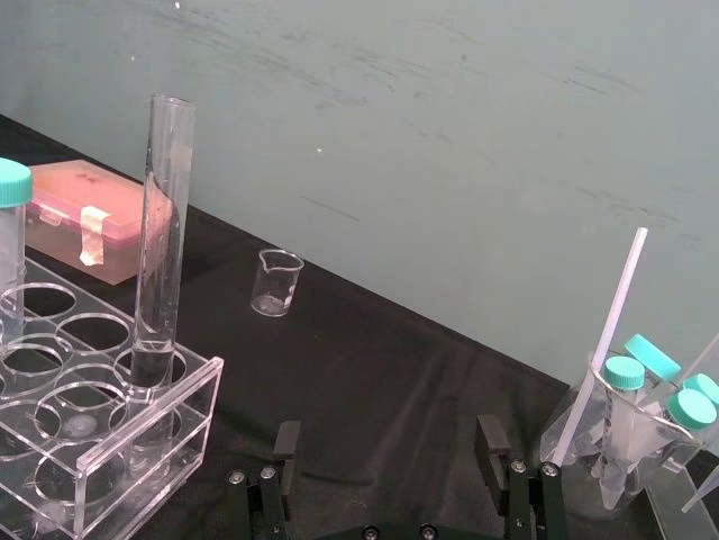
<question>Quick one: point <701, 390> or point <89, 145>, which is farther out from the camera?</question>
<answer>point <89, 145></answer>
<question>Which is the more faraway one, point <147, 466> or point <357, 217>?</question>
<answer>point <357, 217></answer>
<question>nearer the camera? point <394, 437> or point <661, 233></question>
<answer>point <394, 437></answer>
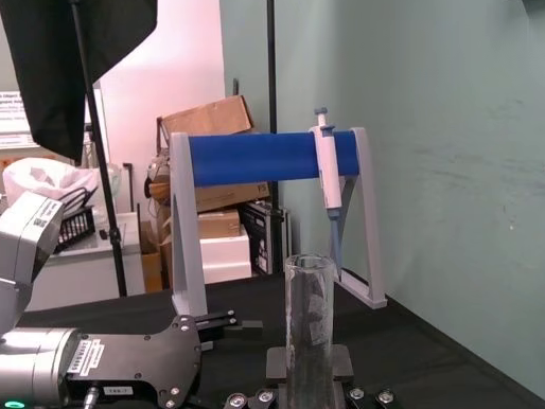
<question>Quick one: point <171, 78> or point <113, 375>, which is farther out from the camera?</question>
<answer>point <171, 78></answer>
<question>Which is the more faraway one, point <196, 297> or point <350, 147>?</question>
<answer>point <350, 147></answer>
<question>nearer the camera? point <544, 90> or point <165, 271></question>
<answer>point <544, 90></answer>
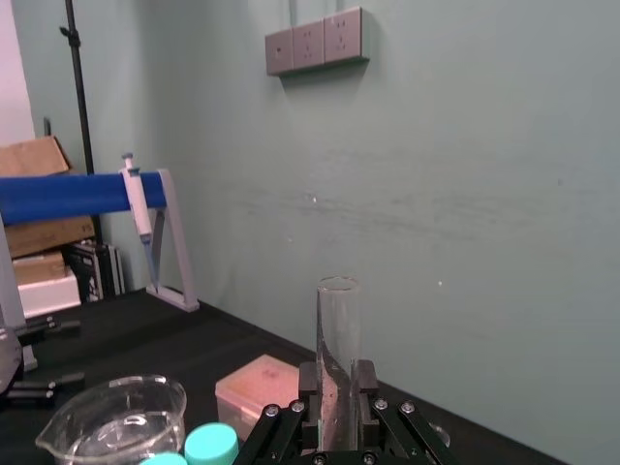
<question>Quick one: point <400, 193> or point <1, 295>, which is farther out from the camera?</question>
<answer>point <400, 193></answer>
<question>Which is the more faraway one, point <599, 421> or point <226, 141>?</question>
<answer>point <226, 141></answer>
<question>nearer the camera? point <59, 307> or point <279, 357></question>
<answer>point <279, 357></answer>
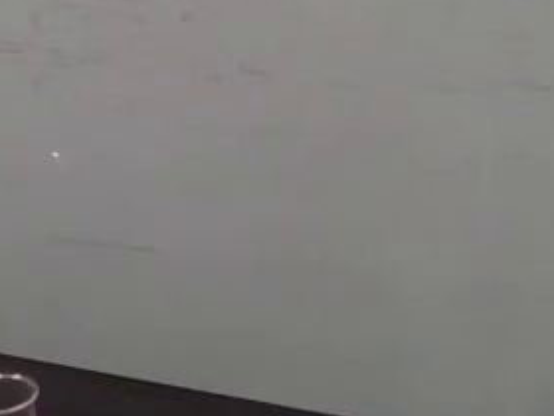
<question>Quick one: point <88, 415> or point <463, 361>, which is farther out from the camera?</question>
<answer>point <463, 361></answer>
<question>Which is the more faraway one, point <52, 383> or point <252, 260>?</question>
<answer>point <252, 260></answer>
